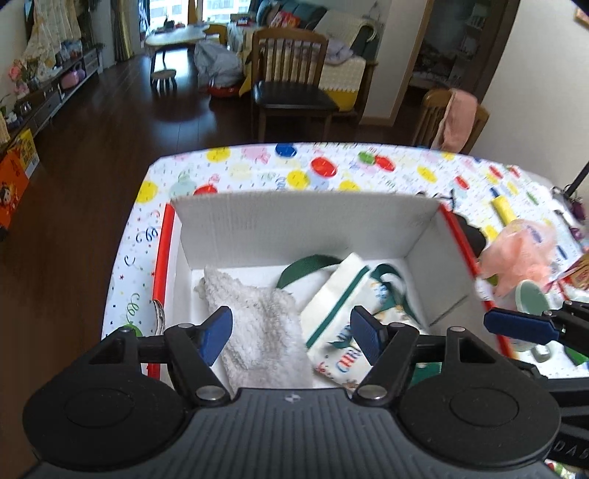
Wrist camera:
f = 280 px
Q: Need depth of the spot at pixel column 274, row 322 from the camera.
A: About 22.0cm.
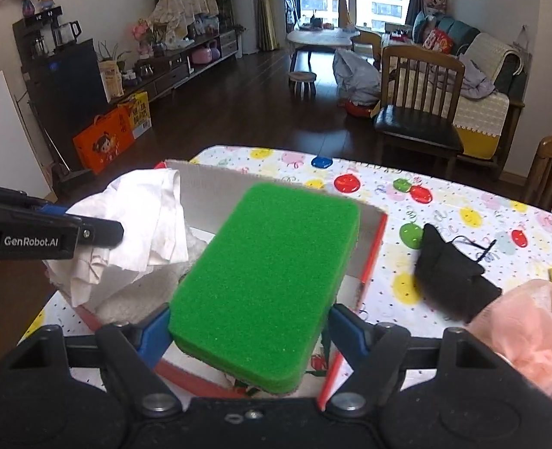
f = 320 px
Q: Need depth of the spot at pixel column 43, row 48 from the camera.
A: About 147.2cm.
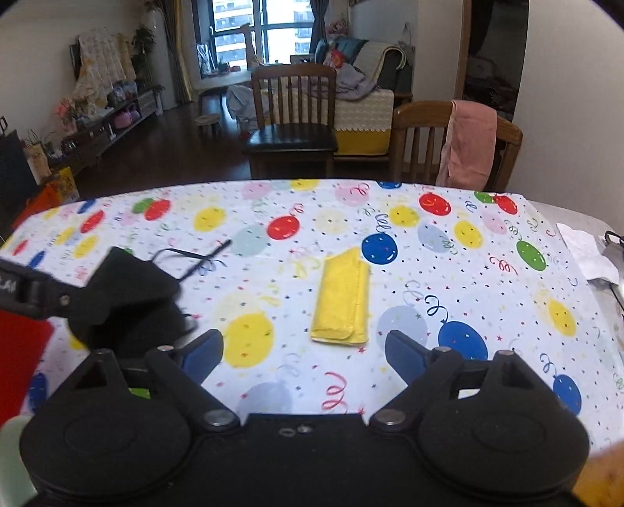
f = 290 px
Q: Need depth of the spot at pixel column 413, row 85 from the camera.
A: About 140.6cm.
